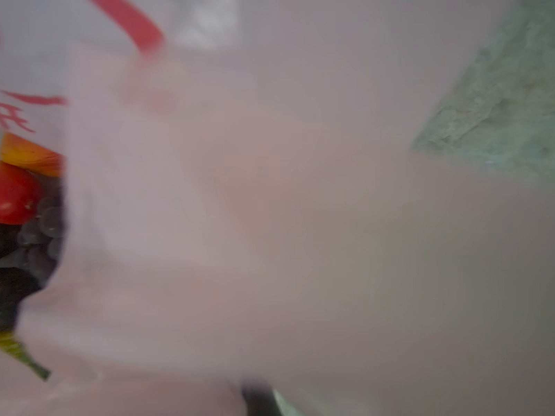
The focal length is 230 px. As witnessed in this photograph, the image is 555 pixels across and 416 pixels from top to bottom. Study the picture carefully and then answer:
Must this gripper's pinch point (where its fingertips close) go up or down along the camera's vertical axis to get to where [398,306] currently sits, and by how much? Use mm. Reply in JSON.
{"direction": "down", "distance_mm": 26}

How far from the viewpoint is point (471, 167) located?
0.728ft

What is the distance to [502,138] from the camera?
22.4 centimetres

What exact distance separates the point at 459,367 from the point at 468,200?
0.126m

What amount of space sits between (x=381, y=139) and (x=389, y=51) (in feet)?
0.235

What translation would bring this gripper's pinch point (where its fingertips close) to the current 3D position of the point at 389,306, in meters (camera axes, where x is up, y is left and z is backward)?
(-0.026, -0.107, -0.119)

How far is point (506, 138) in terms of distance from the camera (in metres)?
0.224

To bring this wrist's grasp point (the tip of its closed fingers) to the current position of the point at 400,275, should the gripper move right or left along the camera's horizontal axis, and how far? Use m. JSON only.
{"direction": "right", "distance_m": 0.116}

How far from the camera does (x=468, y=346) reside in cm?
21.6

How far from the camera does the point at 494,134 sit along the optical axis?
22.4cm

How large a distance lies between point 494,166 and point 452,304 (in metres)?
0.111

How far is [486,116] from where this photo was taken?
0.224 meters

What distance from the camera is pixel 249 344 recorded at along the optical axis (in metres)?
0.080

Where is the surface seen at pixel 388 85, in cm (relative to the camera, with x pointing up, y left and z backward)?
(9.9, -9.2, -21.9)

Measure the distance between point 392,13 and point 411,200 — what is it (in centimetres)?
15.1

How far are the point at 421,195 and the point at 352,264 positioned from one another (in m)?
0.079

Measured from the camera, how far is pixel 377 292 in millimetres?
211

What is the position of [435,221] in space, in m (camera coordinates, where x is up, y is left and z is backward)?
(-0.010, -0.128, -0.218)

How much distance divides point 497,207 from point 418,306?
0.099m

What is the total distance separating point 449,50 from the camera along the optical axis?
223 millimetres

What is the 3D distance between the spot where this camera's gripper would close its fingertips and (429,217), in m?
0.193

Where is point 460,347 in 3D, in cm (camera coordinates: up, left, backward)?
(-10.5, -14.4, -21.5)
